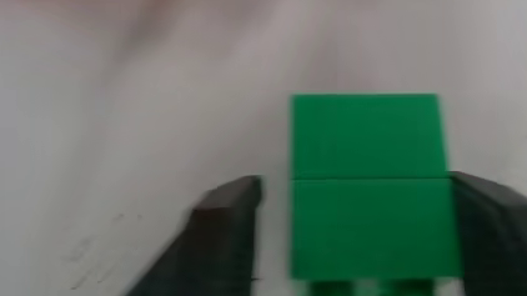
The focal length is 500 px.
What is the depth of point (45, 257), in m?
0.117
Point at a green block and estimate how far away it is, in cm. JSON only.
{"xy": [364, 136], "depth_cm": 10.4}
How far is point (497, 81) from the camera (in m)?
0.140
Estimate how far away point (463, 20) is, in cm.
14.9
